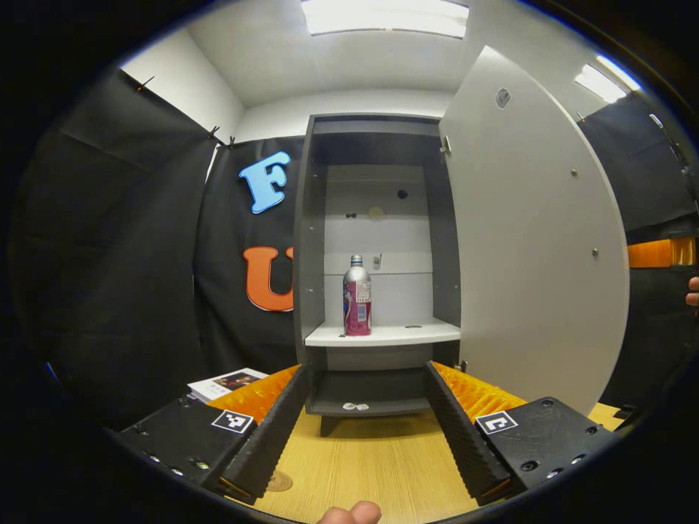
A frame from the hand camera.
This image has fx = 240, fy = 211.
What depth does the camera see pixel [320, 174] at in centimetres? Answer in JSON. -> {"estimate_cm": 66}
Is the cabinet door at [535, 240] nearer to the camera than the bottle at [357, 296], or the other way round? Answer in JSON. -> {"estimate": "cabinet door"}
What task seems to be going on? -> The gripper seems to be handling an item in an open cabinet.
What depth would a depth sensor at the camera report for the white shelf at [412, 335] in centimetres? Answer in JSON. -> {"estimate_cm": 47}
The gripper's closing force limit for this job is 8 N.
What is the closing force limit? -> 8 N
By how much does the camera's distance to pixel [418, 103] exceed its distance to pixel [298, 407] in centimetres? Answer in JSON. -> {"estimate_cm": 133}
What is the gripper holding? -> Nothing, it is empty.
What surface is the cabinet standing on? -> A light wooden surface.
